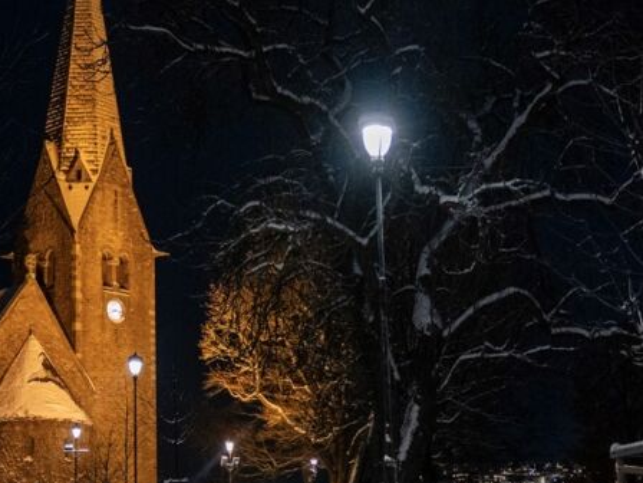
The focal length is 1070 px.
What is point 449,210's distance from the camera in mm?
21764

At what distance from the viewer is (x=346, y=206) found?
22.3 meters

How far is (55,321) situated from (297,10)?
40.7 meters

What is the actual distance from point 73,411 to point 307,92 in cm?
3620

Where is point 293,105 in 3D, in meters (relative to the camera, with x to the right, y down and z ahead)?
(-0.59, -2.83, 22.55)

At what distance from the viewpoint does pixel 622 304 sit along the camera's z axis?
73.5ft

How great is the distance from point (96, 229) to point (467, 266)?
143 feet

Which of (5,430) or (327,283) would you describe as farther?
(5,430)

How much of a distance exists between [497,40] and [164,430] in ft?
175

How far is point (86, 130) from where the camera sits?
212 feet

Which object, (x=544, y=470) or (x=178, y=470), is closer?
(x=544, y=470)

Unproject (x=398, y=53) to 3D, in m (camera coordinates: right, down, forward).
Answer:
(1.55, -3.81, 22.12)

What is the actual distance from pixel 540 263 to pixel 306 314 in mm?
5880

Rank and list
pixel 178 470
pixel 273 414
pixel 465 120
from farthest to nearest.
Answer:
pixel 178 470, pixel 273 414, pixel 465 120

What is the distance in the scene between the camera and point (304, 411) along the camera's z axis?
34.9 metres

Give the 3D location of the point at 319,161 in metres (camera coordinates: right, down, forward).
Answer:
(-0.05, -1.68, 22.80)

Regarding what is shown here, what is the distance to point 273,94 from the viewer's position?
22.4 metres

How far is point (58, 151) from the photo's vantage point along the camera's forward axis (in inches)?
2521

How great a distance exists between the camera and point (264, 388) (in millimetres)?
36432

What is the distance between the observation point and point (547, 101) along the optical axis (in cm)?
2240

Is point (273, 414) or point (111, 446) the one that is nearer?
point (273, 414)

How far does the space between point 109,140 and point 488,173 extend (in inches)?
1815

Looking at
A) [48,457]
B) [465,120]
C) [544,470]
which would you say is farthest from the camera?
[48,457]
